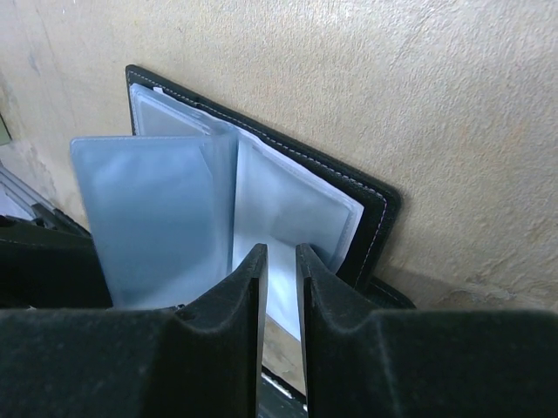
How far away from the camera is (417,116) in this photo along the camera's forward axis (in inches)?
3.87

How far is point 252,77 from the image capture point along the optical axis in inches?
5.20

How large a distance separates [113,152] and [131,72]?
75 millimetres

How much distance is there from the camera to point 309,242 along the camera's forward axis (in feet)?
0.461

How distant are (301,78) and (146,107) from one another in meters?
0.085

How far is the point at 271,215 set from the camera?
148mm

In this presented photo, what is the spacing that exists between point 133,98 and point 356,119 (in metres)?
0.115

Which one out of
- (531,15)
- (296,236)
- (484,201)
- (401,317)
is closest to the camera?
(401,317)

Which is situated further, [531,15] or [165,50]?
[165,50]

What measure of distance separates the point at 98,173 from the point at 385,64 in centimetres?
10.6

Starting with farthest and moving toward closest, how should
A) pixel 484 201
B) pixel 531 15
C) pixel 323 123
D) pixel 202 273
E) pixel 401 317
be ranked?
pixel 202 273 > pixel 323 123 > pixel 484 201 > pixel 531 15 > pixel 401 317

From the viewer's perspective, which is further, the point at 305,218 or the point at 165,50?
the point at 165,50

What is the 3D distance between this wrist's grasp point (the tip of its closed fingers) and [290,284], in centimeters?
2.2

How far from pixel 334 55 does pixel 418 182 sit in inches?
1.88

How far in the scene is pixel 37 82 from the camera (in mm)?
287

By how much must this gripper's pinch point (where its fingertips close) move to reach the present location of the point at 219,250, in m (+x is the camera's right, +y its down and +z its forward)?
(-0.031, 0.002, 0.016)

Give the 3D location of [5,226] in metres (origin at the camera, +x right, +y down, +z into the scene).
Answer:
(-0.124, 0.006, 0.150)

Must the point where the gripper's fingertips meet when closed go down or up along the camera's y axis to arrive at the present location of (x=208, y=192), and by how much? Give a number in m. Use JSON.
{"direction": "up", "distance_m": 0.025}

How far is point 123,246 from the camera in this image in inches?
5.76

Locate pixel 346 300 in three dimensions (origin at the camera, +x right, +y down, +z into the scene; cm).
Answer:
(1.5, 2.1, 8.4)

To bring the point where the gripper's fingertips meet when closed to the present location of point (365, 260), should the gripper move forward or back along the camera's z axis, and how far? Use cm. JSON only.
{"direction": "back", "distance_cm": 2.4}

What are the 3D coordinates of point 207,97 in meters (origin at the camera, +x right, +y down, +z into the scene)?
(-0.035, -0.053, 0.154)

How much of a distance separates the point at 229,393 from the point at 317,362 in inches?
0.86

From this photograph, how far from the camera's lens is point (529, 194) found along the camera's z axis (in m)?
0.088

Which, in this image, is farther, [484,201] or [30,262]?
[30,262]

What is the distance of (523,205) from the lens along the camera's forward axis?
0.090 meters

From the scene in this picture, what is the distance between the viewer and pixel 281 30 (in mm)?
115
